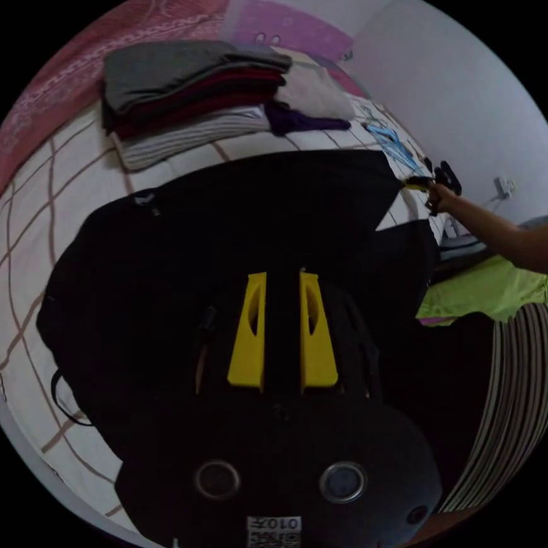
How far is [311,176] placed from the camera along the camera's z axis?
0.35m

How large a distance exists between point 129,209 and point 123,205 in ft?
0.04

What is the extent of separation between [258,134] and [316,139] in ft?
0.62

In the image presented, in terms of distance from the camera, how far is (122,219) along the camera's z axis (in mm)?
178

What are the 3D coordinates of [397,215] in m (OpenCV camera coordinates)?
(0.393, -0.186, 0.464)

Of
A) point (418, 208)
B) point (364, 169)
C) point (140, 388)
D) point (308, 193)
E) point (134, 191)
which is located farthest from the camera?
point (418, 208)

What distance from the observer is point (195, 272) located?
0.22 meters

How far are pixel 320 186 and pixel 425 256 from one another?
475mm

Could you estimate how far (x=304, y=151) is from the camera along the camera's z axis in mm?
368

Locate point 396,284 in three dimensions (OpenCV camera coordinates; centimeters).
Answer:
(31.4, 2.5, 39.0)

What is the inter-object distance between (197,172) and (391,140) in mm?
1045

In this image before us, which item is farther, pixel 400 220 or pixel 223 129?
pixel 400 220

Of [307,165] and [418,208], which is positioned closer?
[307,165]

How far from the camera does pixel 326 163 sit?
14.98 inches

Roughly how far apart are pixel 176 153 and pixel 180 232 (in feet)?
0.64

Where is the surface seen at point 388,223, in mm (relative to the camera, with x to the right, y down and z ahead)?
(323, -144, 429)

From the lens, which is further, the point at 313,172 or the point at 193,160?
the point at 313,172

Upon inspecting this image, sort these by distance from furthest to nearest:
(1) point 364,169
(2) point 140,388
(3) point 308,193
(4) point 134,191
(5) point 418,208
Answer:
1. (5) point 418,208
2. (1) point 364,169
3. (3) point 308,193
4. (4) point 134,191
5. (2) point 140,388

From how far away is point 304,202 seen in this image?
0.32 meters

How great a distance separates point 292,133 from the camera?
38.7cm

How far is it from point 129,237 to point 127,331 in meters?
0.12

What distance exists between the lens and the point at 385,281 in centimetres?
37.1

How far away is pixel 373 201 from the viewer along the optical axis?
0.42 meters
